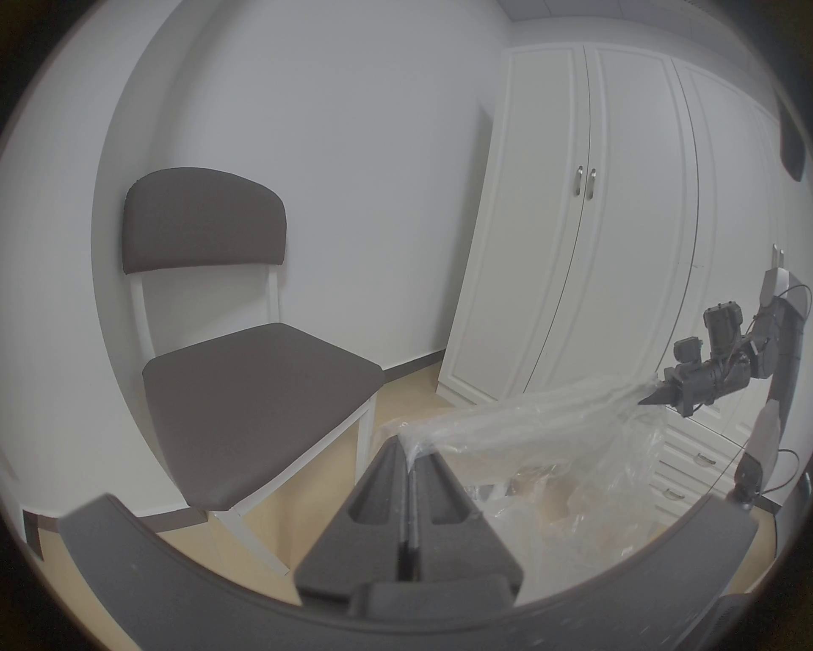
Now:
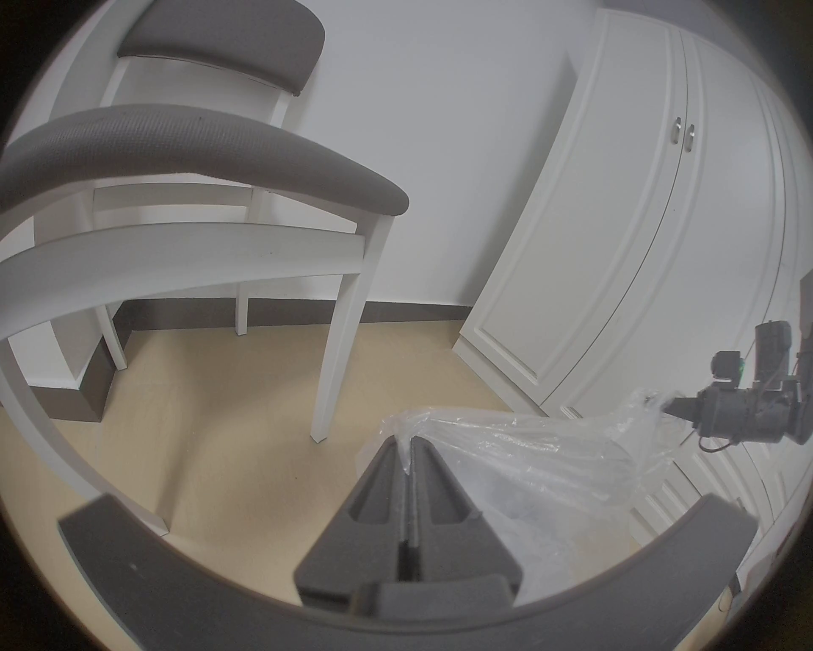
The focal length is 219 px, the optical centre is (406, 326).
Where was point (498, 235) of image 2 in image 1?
[452, 288]
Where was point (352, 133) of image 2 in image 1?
[325, 271]
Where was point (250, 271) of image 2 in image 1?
[335, 435]
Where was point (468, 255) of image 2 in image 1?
[431, 314]
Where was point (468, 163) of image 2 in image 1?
[413, 252]
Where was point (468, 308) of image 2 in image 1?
[441, 352]
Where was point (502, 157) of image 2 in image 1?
[440, 232]
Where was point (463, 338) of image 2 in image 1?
[441, 383]
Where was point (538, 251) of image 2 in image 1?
[480, 311]
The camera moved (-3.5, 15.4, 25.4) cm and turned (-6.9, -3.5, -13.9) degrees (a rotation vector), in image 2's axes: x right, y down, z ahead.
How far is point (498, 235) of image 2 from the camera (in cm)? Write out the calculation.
In image 1: (452, 288)
Lens distortion: too large to triangulate
Depth by eye ≈ 97.1 cm
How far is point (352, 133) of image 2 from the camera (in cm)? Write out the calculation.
In image 1: (325, 271)
Lens distortion: too large to triangulate
Depth by eye ≈ 42.1 cm
